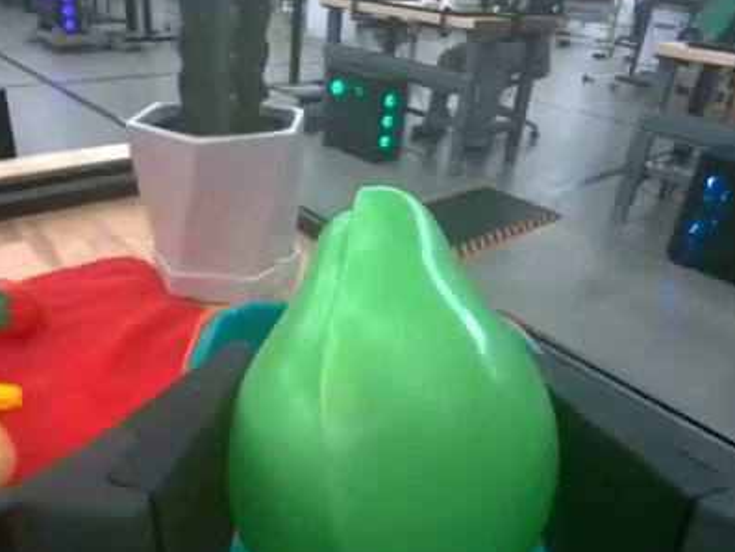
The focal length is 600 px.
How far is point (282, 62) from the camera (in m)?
4.45
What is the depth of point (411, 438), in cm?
7.0
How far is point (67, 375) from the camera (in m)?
0.39
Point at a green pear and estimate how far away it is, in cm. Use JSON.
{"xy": [395, 408], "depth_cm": 7.1}
